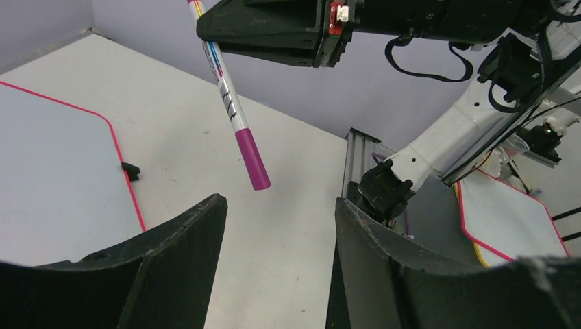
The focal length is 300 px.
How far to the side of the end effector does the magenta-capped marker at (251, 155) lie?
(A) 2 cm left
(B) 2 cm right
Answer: (A) 2 cm left
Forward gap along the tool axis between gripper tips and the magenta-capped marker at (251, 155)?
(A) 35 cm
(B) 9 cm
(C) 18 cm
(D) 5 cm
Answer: (D) 5 cm
